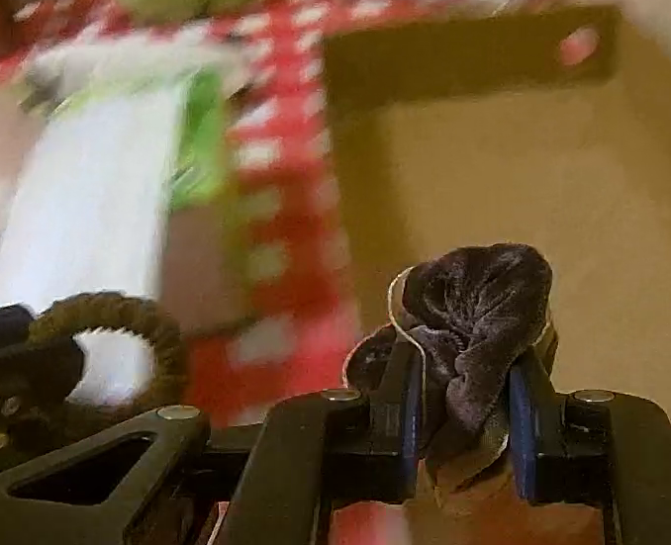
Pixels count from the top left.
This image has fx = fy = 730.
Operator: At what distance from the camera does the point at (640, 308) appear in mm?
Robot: about 349 mm
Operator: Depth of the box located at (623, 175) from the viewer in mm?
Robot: about 426 mm
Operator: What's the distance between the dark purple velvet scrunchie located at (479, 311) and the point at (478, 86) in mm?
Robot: about 411 mm
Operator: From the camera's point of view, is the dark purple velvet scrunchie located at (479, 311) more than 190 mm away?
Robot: no
